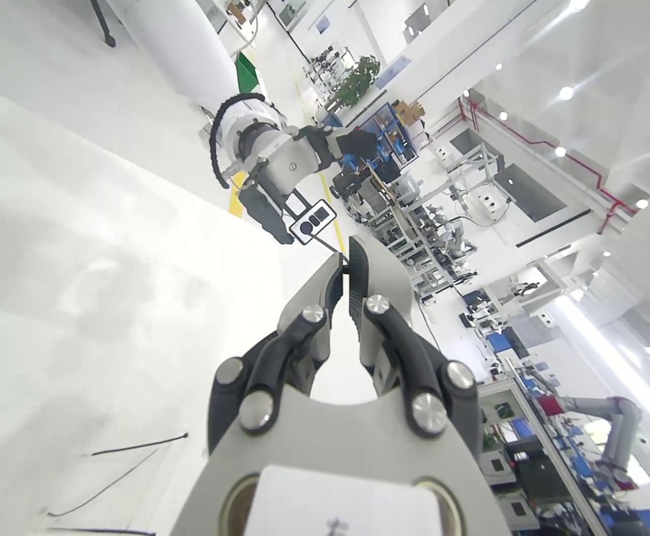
<question>i need the depth for the spot at pixel (121, 255)</question>
<answer>Looks like 0.39 m.</answer>
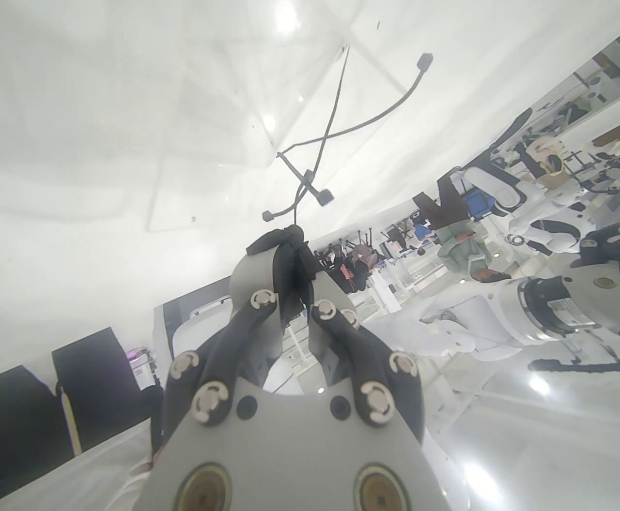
<question>i need the depth for the spot at pixel (160, 332)</question>
<answer>Looks like 0.47 m.</answer>
